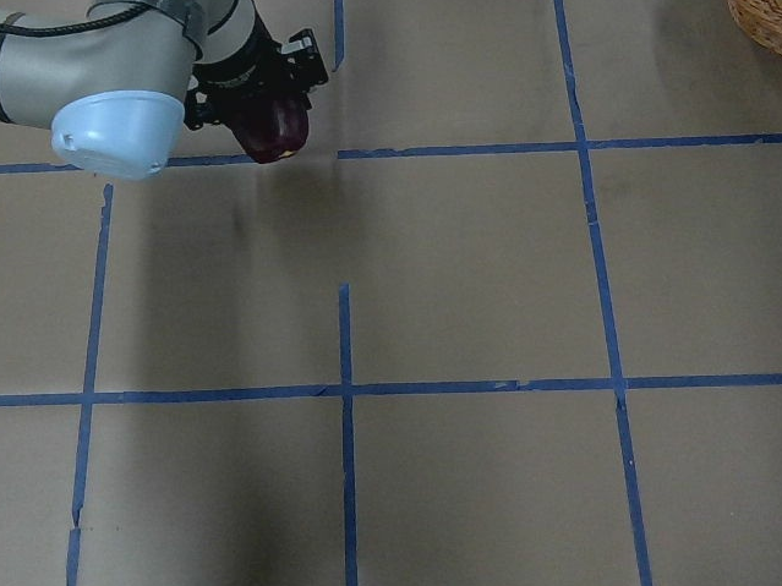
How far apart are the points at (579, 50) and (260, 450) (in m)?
0.527
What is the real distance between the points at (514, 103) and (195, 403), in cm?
44.3
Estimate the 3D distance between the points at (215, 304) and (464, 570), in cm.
32.3
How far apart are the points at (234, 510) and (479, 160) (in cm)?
40.7
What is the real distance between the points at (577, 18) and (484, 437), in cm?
46.1
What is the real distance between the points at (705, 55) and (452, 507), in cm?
53.4
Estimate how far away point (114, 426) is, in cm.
78.0
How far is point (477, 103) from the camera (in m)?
0.902
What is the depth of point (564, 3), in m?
0.945
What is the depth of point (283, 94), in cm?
78.8
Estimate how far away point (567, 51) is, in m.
0.919
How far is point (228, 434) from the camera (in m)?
0.773
